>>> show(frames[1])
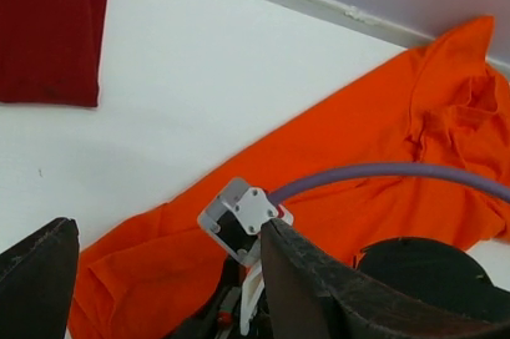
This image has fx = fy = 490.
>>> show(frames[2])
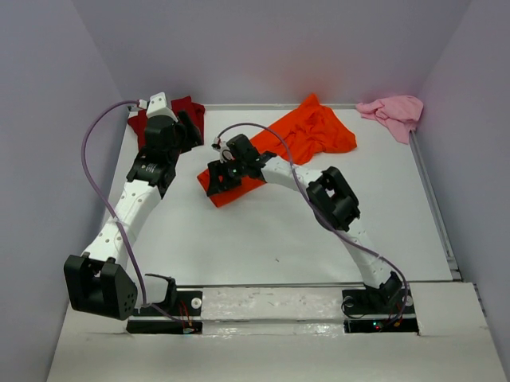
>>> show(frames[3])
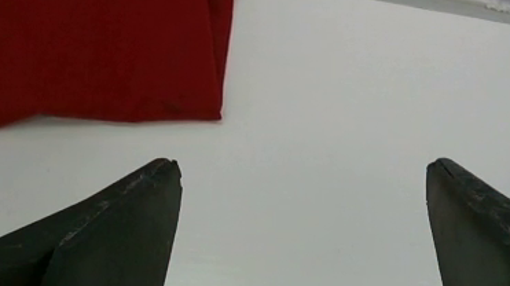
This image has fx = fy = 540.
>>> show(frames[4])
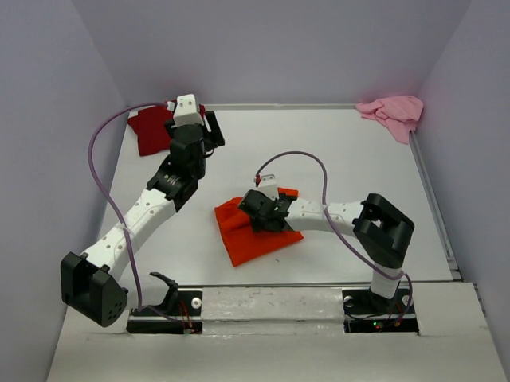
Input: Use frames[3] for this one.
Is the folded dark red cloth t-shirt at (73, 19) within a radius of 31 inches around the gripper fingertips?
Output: yes
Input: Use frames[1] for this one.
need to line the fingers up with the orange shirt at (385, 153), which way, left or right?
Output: right
